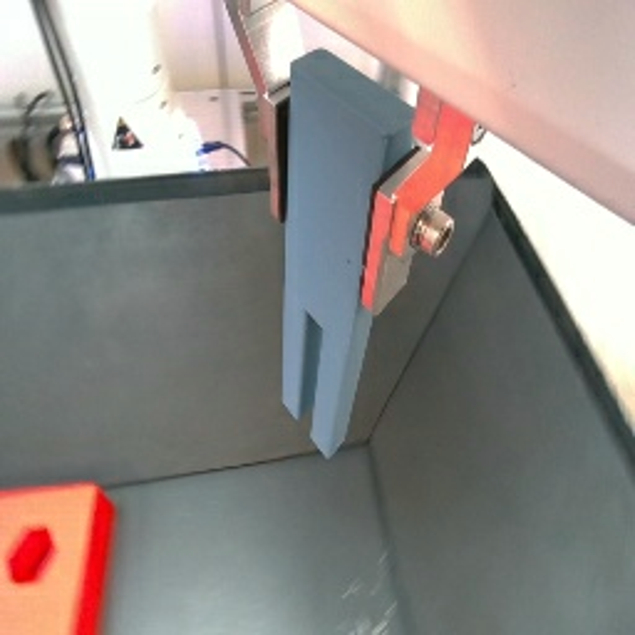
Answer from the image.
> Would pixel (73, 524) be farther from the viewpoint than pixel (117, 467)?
No.
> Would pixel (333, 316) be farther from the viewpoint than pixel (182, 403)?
No.
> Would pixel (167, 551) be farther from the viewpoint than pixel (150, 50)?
No.
